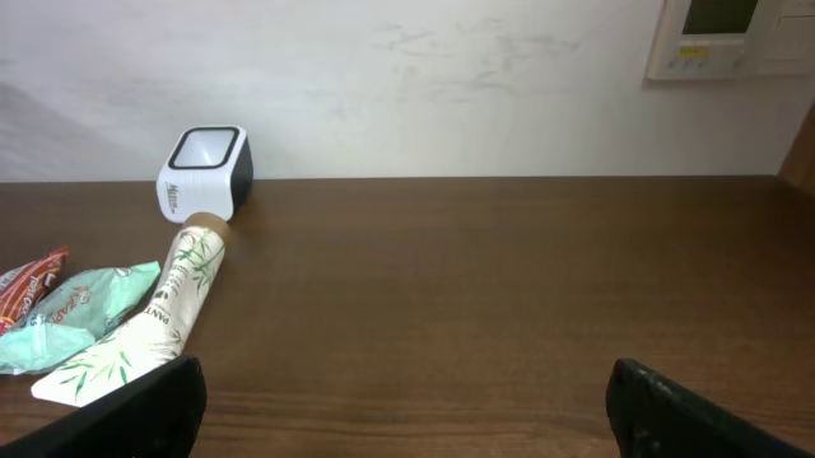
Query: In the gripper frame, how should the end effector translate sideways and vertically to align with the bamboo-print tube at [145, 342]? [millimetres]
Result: 183 left and 123 down
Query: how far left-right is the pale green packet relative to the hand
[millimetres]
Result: 245 left
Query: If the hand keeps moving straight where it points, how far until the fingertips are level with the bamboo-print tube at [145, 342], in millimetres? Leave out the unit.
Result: 156
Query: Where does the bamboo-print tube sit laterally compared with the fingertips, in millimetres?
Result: 183 left
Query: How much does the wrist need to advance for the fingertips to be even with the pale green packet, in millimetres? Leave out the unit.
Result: 181
